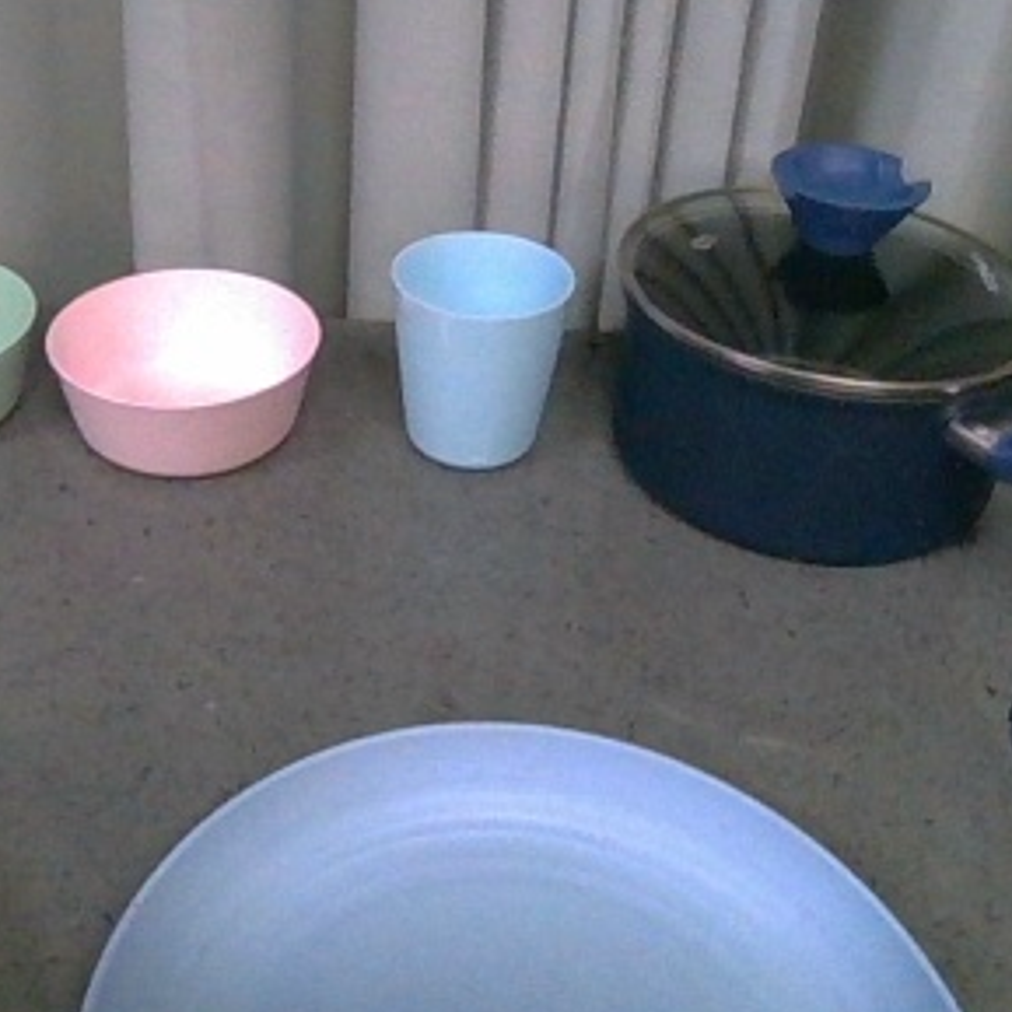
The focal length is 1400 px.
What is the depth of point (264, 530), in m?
0.558
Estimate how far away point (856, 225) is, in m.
0.530
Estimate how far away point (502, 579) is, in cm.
53.5
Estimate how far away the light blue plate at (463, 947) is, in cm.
36.7
